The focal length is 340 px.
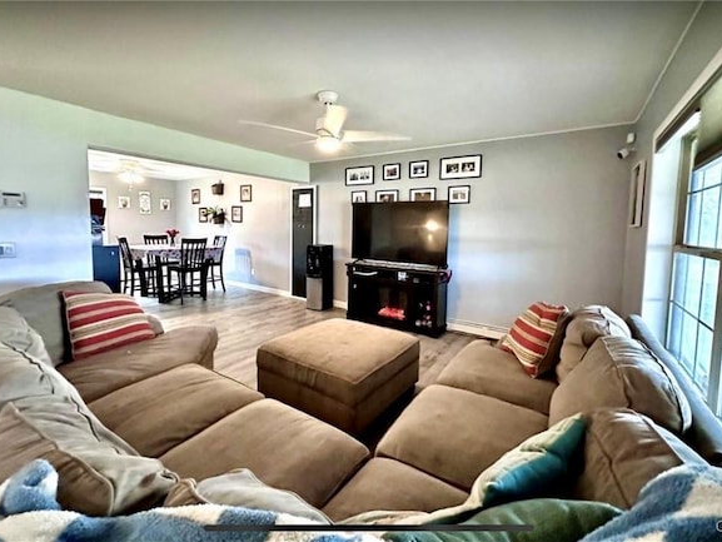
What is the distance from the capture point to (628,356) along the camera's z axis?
1.05 meters

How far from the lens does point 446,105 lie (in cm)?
244

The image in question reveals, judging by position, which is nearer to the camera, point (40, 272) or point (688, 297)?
point (688, 297)

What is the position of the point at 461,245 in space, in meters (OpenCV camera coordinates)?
(1.10, -0.27, 3.71)

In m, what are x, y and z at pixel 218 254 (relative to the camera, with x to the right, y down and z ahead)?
(-2.30, -0.26, 5.54)

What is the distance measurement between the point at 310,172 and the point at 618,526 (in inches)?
189

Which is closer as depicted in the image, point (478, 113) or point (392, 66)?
point (392, 66)

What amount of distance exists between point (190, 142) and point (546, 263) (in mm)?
3660

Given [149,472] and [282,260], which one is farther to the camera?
[282,260]

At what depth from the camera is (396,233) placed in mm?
3898

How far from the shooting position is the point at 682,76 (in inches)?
58.6

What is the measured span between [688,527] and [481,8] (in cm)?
165

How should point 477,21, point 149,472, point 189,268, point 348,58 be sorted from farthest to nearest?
point 189,268 → point 348,58 → point 477,21 → point 149,472

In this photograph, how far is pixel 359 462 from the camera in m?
1.12

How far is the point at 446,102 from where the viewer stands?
2373 mm

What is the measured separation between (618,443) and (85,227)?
3444 mm

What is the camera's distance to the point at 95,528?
1.57ft

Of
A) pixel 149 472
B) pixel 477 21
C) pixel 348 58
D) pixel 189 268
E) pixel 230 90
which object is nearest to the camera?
pixel 149 472

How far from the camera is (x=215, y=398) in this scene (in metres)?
1.42

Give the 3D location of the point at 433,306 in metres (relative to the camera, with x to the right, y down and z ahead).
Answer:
(0.77, 0.37, 3.59)

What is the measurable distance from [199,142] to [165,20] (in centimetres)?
211

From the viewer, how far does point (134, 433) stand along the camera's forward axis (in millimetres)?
1207

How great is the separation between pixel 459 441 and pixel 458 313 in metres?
2.74
